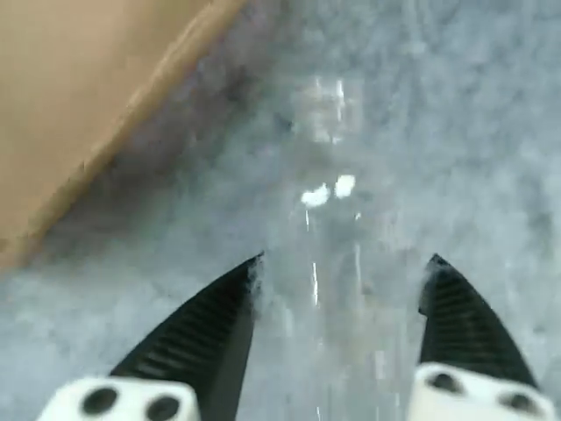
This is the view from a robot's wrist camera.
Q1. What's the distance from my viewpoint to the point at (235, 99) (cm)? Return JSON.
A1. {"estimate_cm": 12.4}

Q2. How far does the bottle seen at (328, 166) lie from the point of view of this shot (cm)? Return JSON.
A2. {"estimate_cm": 13.1}

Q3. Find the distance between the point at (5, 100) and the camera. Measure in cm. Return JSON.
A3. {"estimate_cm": 12.7}

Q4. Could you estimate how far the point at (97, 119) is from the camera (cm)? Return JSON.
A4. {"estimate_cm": 12.8}

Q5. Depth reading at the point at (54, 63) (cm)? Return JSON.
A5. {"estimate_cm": 12.1}

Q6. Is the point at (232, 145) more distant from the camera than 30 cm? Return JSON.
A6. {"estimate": false}

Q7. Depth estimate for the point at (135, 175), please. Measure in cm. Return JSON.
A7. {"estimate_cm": 13.7}

